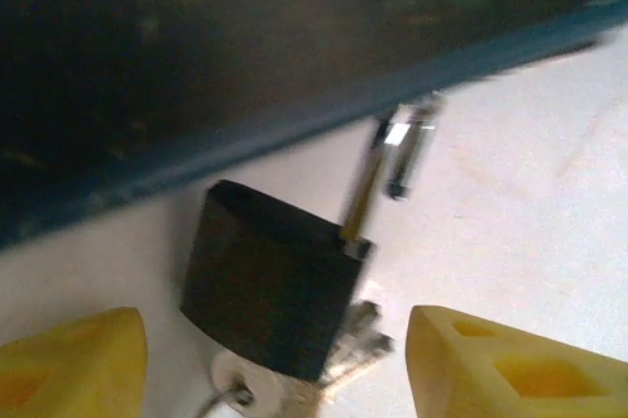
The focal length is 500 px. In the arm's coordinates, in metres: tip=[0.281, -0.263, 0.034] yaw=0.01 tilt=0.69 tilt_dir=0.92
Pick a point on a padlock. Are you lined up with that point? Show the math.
Padlock: at (267, 282)
Going straight down, the gripper lands at: (275, 333)
Error right in the picture ≈ -0.005 m
Error up in the picture ≈ 0.011 m
Picture right, in the arm's axes = (cos(yaw), sin(yaw)) = (cos(0.01), sin(0.01)) = (1.000, 0.010)
Picture up, in the arm's axes = (-sin(yaw), cos(yaw)) = (-0.010, 1.000)
Move = error right * picture right + error up * picture up = -0.005 * (1.000, 0.010) + 0.011 * (-0.010, 1.000) = (-0.005, 0.011) m
Target = tip + move = (0.281, -0.263) + (-0.005, 0.011) = (0.276, -0.252) m
Length of the move = sqrt((-0.005)^2 + 0.011^2) = 0.012 m
Lined up (within 0.02 m)? 0.012 < 0.02, so yes
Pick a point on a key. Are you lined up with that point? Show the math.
Key: at (286, 402)
Going straight down, the gripper lands at: (275, 333)
Error right in the picture ≈ 0.009 m
Error up in the picture ≈ -0.019 m
Picture right, in the arm's axes = (cos(yaw), sin(yaw)) = (cos(0.01), sin(0.01)) = (1.000, 0.010)
Picture up, in the arm's axes = (-sin(yaw), cos(yaw)) = (-0.010, 1.000)
Move = error right * picture right + error up * picture up = 0.009 * (1.000, 0.010) + (-0.019) * (-0.010, 1.000) = (0.009, -0.019) m
Target = tip + move = (0.281, -0.263) + (0.009, -0.019) = (0.290, -0.282) m
Length of the move = sqrt(0.009^2 + (-0.019)^2) = 0.021 m
Lined up (within 0.02 m)? 0.021 >= 0.02, so no
